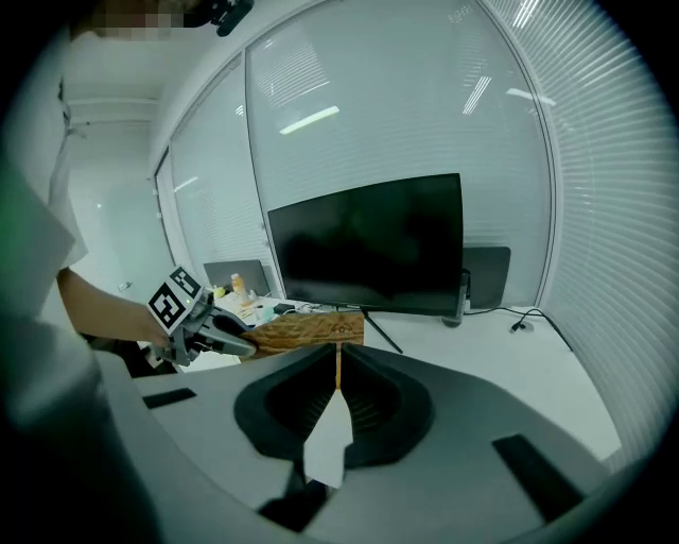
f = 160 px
Looking through the camera, the surface at (337, 145) is about 51.5 cm away.
From the lens, the surface at (334, 150) is about 52.6 cm away.
The camera sees the surface at (255, 325) at a depth of 60.3 cm.
The distance from the camera to the surface at (318, 326) is 27.5 cm.
In this image, the depth of the surface at (291, 150) is roughly 58.2 cm.
The distance between the camera and the surface at (411, 326) comes out to 52.8 cm.
Looking through the camera, the surface at (259, 388) is about 4.8 cm away.
